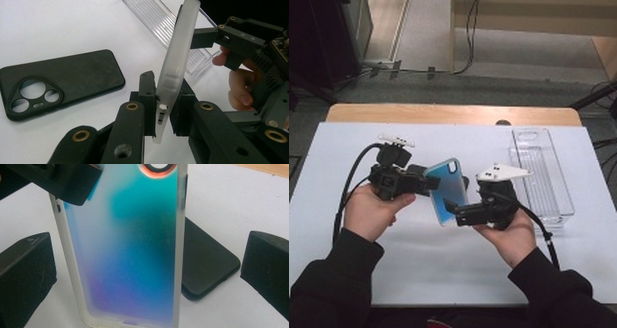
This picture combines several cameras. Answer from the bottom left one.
Input: Which sits in front relative to the camera, point (20, 323) or point (258, 181)?
Output: Point (20, 323)
Input: Which sits in front relative to the camera, point (110, 166) or point (271, 212)?
Output: Point (110, 166)
Input: More than 4.5 cm between the camera and point (87, 174)?
Output: Yes
